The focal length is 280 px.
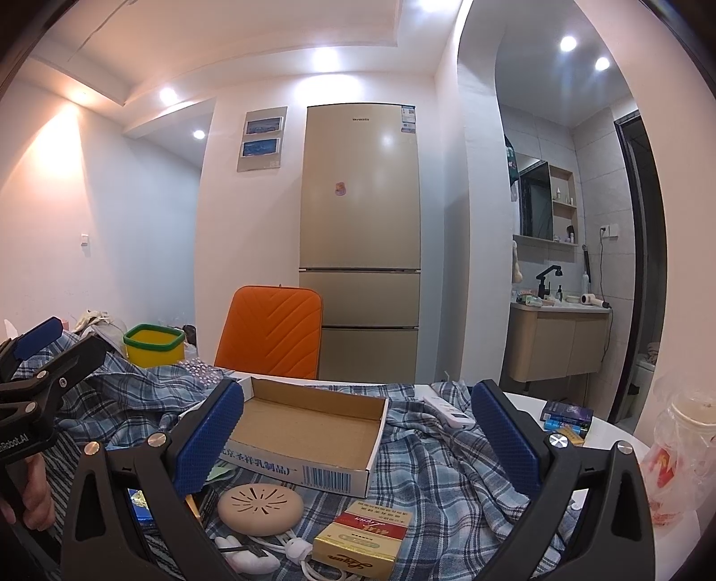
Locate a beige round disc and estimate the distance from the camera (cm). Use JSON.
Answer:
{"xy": [259, 509], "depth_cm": 18.0}

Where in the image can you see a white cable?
[286, 547]

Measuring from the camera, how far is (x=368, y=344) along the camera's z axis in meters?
1.175

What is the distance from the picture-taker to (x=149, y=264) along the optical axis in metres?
2.384

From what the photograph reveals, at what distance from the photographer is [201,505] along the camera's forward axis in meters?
0.176

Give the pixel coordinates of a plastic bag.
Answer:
[680,451]

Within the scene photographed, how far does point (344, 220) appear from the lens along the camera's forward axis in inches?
44.26

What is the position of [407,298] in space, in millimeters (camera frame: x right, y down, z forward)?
(208, -12, 1152)

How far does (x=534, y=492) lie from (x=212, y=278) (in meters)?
1.956

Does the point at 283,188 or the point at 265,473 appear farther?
the point at 283,188

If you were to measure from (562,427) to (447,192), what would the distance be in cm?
149.2

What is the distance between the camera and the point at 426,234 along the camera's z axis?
1.629 m

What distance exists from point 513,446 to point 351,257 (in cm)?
110.0

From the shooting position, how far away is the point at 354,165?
1.097 m

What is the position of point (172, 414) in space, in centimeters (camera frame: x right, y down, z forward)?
(-27.1, 16.5, 31.0)

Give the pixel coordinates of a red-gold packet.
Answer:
(362, 541)

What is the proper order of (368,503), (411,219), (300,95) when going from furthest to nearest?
(300,95), (411,219), (368,503)

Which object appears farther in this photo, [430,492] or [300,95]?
[300,95]

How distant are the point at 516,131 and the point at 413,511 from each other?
2.248 meters

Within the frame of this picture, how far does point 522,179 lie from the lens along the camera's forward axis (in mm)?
1489

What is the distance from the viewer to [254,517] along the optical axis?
0.547 feet
